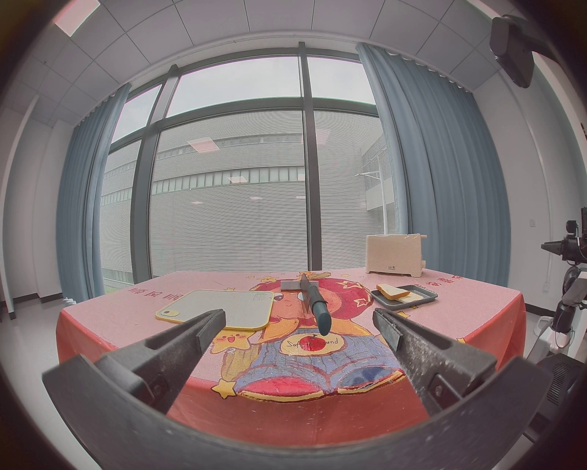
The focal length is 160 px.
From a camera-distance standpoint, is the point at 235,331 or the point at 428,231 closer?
the point at 235,331

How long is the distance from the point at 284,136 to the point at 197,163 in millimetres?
706

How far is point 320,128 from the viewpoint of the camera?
3.576ft

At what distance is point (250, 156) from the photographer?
1.09m

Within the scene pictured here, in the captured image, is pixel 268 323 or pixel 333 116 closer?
pixel 268 323

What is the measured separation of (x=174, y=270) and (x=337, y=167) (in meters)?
1.47

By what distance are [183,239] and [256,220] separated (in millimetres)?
601

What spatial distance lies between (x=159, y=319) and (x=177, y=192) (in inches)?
46.51

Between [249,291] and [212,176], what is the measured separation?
1.00m

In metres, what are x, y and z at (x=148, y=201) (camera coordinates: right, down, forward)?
(-1.275, -0.288, 1.093)

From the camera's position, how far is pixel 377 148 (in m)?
1.09

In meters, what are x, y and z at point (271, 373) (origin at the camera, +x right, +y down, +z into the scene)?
(-0.028, 0.174, 0.162)

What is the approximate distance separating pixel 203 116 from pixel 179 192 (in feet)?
2.29

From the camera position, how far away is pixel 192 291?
444 millimetres

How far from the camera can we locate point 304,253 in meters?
1.08

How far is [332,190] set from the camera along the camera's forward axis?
3.564ft

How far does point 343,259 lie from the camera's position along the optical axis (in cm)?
108.3

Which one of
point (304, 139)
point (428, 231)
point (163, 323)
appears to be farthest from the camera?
point (304, 139)

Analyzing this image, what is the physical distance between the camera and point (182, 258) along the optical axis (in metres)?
1.09

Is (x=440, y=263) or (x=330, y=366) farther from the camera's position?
(x=440, y=263)

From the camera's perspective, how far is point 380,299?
0.35m

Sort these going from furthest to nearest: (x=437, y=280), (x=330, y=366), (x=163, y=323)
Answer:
(x=437, y=280) → (x=163, y=323) → (x=330, y=366)

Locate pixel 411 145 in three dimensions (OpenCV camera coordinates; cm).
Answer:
(79.7, -60.5, 85.7)
